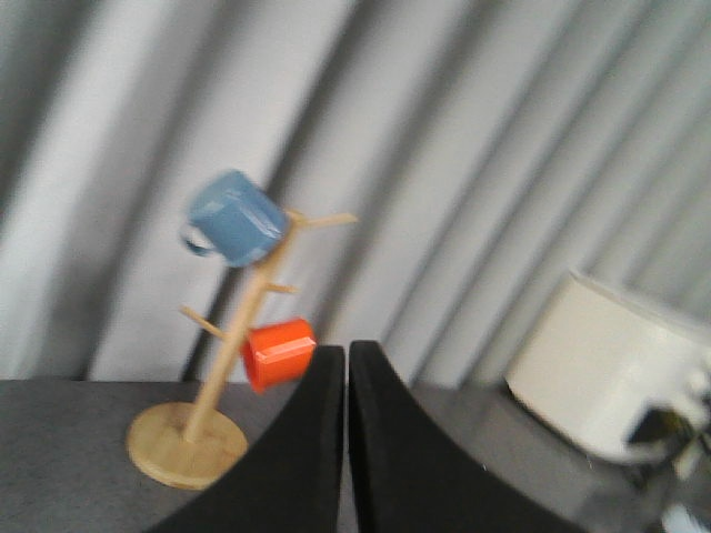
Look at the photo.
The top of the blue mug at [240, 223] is 30 cm above the table.
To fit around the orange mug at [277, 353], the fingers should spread 8 cm.
